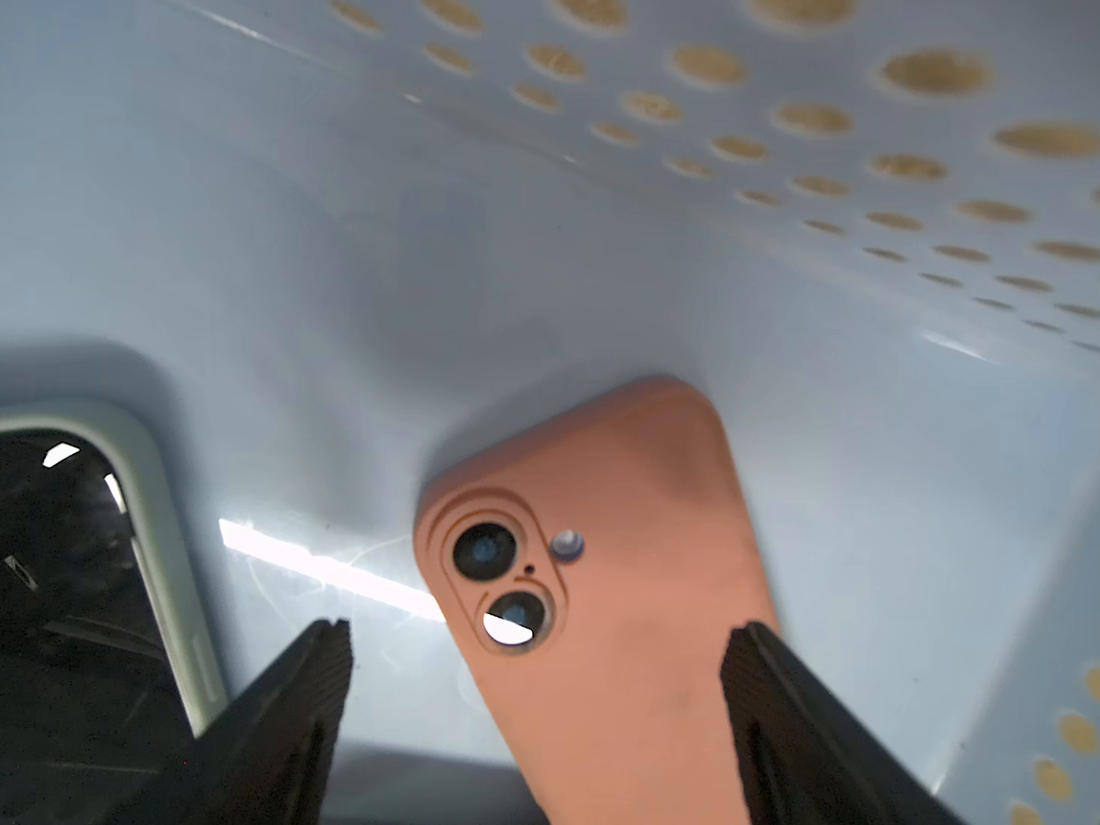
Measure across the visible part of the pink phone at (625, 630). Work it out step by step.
Actual span: about 7.1 cm
Edges: (481, 693), (762, 571)
Apparent span = sqrt((762 - 481)^2 + (693 - 571)^2) = 306 px
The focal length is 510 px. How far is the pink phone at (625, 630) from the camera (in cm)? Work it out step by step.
Distance = focal length * actual span / apparent span = 510 * 7.1 / 306 = 11.8 cm
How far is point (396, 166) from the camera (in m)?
0.096
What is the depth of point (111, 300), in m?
0.093
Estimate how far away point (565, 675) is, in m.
0.117
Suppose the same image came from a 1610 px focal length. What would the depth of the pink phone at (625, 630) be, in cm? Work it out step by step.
Distance = focal length * actual span / apparent span = 1610 * 7.1 / 306 = 37.4 cm
